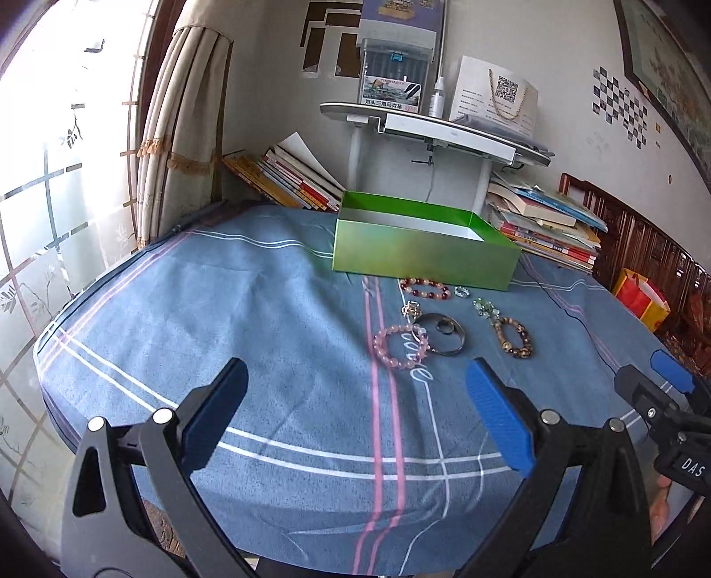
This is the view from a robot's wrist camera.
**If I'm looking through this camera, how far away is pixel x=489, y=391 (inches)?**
Maybe 3.4in.

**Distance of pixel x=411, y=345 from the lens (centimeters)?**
Roughly 25.6cm from the viewpoint.

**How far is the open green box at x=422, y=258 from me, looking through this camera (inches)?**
14.1in.

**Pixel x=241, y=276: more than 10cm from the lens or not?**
yes

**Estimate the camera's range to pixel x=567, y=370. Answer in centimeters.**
Maybe 23.3cm.

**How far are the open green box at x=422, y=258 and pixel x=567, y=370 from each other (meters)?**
It's about 0.239m.

